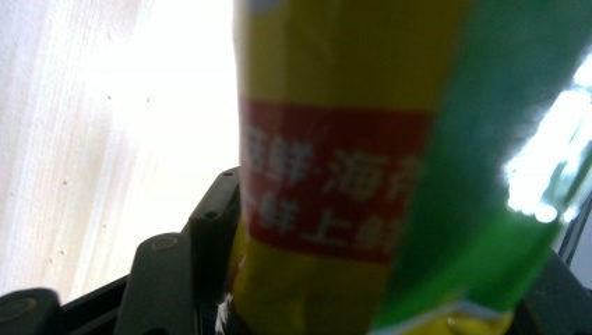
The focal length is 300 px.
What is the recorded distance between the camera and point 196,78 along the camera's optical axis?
29.3cm

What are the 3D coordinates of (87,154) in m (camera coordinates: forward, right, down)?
(0.187, -0.129, -0.008)

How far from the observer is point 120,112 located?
205mm

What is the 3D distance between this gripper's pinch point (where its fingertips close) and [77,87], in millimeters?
151

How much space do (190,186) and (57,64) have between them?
20.0cm

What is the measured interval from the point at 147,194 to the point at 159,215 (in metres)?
0.037

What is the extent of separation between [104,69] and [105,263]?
0.143 m

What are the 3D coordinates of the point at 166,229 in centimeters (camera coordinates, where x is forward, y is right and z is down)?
(31.0, -13.1, 6.4)

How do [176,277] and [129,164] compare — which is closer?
[176,277]

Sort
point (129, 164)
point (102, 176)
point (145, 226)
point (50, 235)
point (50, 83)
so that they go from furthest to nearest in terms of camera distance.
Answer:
point (145, 226) → point (129, 164) → point (102, 176) → point (50, 235) → point (50, 83)

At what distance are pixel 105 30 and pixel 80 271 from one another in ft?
0.520

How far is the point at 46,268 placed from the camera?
0.589 feet

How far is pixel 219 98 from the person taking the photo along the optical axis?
0.357 m

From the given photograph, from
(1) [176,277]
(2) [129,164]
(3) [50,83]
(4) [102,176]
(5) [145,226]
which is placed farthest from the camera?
(5) [145,226]

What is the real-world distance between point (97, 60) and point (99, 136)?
4.6 cm

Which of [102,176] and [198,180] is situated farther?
[198,180]

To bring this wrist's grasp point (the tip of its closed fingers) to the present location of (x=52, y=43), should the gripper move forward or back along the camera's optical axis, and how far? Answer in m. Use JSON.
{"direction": "forward", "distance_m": 0.036}

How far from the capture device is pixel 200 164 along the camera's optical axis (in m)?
0.350

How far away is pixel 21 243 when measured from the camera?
160 mm

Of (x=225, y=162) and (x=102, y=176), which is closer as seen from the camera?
(x=102, y=176)

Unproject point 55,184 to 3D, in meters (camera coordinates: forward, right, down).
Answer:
(0.170, -0.136, 0.010)

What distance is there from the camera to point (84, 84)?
172mm

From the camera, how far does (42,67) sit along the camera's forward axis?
0.483 ft

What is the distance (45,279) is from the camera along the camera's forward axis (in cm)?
18.0

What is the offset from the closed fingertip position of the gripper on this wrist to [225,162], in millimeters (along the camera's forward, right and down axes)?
(318, -108, -13)

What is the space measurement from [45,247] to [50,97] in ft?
0.286

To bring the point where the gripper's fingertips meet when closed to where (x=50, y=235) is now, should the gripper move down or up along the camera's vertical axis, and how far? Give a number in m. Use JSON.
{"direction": "down", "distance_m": 0.033}
